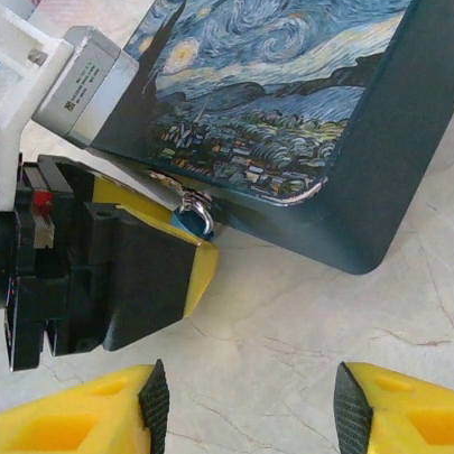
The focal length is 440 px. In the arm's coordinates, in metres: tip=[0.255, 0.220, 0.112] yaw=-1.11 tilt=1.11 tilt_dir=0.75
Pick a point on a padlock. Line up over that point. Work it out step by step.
Padlock: pixel (194, 218)
Where the gripper would land: (381, 439)
Error right in the picture ≈ -0.069 m
Error up in the picture ≈ 0.104 m
Picture right, in the arm's axes = (cos(yaw), sin(yaw)) = (cos(-1.11), sin(-1.11)) = (0.445, -0.896)
Picture up, in the arm's axes = (-sin(yaw), cos(yaw)) = (0.896, 0.445)
Move = error right × picture right + error up × picture up = -0.069 × (0.445, -0.896) + 0.104 × (0.896, 0.445) = (0.062, 0.108) m
Target = tip + move = (0.255, 0.220) + (0.062, 0.108) = (0.317, 0.328) m
Length of the move = √(0.062² + 0.108²) = 0.125 m
Lined up to begin with (within 0.02 m)? 0.125 ≥ 0.02, so no
